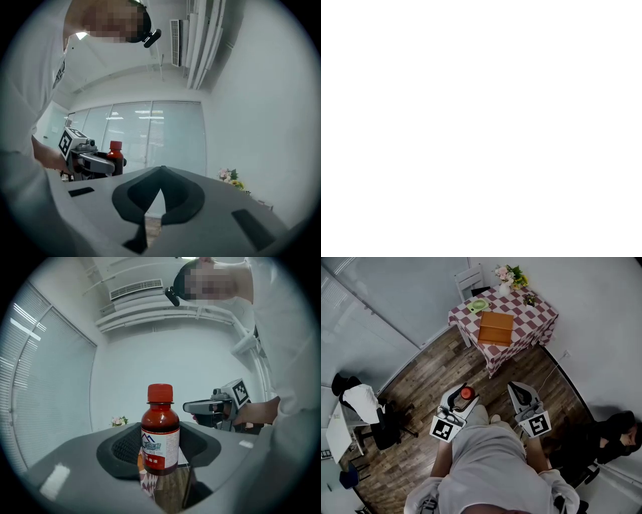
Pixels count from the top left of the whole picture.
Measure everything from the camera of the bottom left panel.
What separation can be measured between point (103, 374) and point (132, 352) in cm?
73.2

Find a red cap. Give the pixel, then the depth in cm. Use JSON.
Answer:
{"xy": [160, 391], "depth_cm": 8.5}

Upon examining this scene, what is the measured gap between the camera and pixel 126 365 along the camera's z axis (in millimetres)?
1276

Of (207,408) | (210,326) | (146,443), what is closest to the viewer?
(146,443)

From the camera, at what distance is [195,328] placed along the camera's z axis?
4.500 ft

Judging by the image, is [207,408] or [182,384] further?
[182,384]

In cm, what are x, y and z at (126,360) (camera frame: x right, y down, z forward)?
(-63.1, -45.6, 129.3)

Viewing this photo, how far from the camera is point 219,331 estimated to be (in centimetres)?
135.1

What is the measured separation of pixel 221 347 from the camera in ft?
4.132

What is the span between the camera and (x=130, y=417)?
1.103 metres

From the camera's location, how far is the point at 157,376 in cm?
120.4

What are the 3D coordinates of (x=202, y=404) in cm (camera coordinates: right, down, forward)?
(11.1, 5.1, 18.5)

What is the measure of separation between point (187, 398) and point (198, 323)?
178.2 cm

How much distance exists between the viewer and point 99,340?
1.132m

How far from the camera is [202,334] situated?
4.386 ft

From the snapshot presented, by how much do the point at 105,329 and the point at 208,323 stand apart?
93.68 inches

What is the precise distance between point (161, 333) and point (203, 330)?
38.37 inches

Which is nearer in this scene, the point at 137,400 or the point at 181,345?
the point at 137,400
